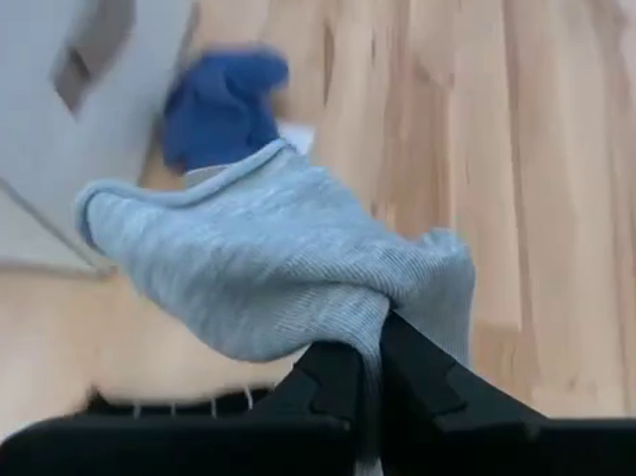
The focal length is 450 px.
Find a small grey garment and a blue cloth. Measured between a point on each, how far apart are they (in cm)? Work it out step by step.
Small grey garment: pixel (255, 251), depth ≈ 10.0 cm
Blue cloth: pixel (222, 129), depth ≈ 33.6 cm
Offset across the image ≈ 11.1 cm
Depth offset = 33.6 - 10.0 = 23.6 cm
Distance = sqrt(offset across the image^2 + depth offset^2) = sqrt(11.1^2 + 23.6^2) = 26.1 cm
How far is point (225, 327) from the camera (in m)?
0.105
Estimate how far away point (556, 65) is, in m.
0.420
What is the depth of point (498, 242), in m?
0.335
